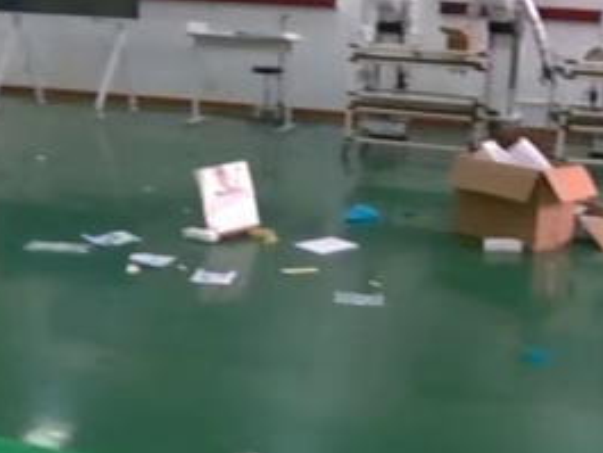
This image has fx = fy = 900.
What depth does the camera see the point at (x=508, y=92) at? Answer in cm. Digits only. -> 647.6
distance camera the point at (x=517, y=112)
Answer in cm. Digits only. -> 655.1
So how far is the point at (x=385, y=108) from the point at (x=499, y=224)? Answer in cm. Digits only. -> 233.6
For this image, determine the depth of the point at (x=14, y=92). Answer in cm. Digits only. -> 783.0
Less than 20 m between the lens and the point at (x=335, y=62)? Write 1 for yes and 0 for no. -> 1
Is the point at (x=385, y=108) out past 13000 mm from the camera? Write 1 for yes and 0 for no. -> 0
